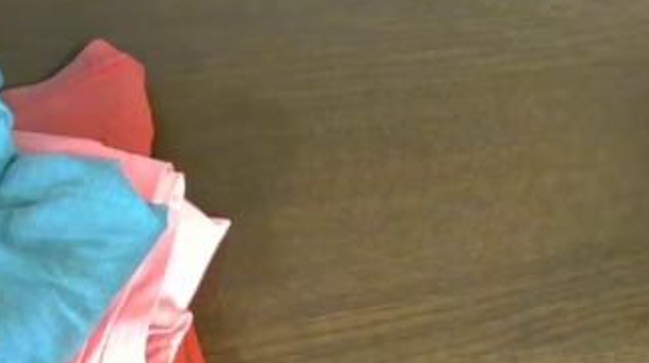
depth of the spot at pixel (410, 55) (mm): 411
the spot at pixel (163, 65) camera depth (mm): 430
farther item, the spot at pixel (230, 145) vs the spot at pixel (340, 355): spot at pixel (230, 145)
